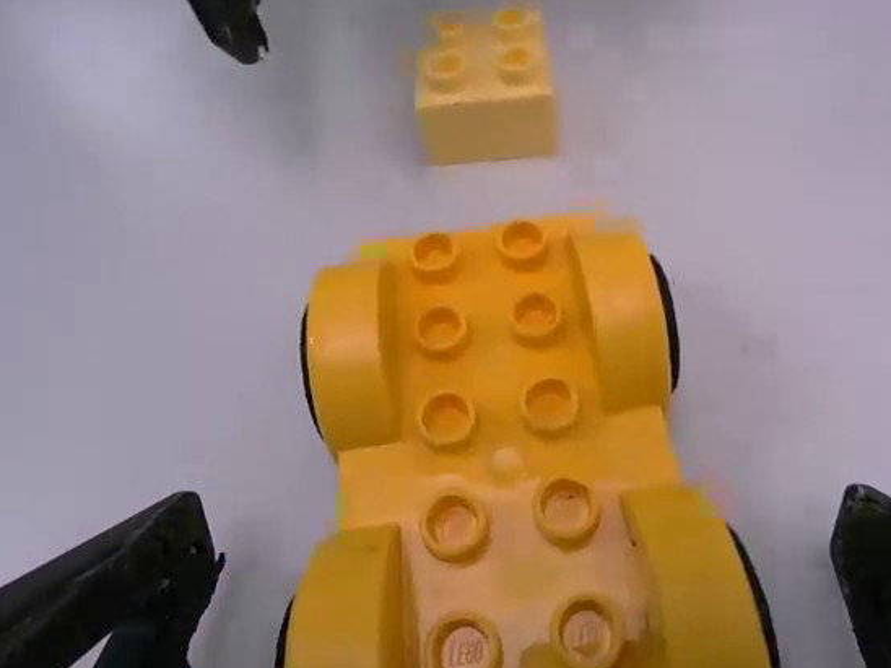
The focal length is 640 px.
(1) how much to nudge the hand left or right for the pale yellow two-by-two brick @ (x=486, y=108)
Solution: For the pale yellow two-by-two brick @ (x=486, y=108): 0.8 cm to the left.
(2) How much reach is still needed along the approach axis to get level with the pale yellow two-by-two brick @ (x=486, y=108)?
Solution: 8.0 cm.
